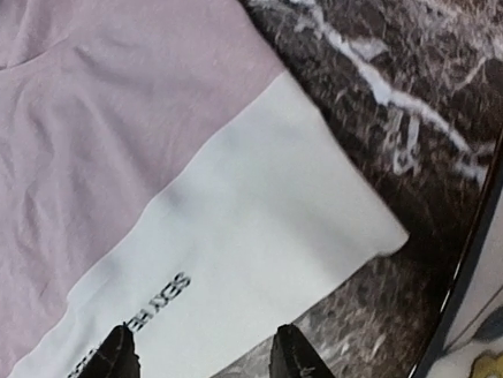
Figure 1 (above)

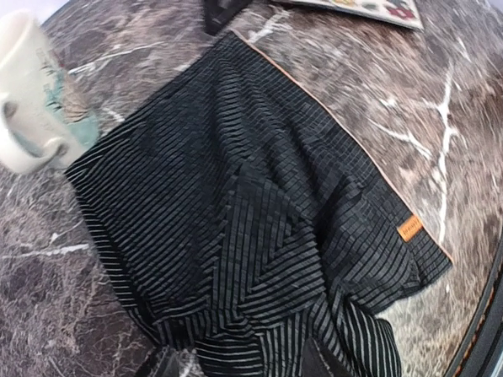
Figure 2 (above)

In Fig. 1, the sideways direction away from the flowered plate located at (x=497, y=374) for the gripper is left.
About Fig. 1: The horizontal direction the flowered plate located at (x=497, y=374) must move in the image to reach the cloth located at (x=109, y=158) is left.
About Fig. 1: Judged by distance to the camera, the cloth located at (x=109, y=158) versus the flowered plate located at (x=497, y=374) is farther.
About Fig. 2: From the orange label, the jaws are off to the left as seen in the photo.
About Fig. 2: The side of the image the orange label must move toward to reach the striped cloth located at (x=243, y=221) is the left.
